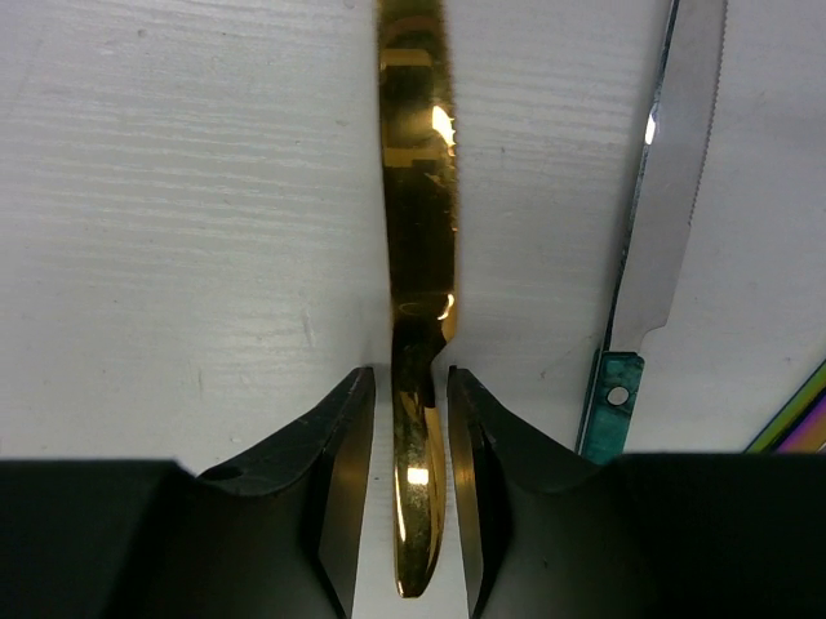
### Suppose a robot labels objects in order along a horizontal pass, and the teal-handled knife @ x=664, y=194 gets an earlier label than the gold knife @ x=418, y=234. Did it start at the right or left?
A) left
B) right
B

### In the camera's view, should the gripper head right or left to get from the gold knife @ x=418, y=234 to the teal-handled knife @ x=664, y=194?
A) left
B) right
B

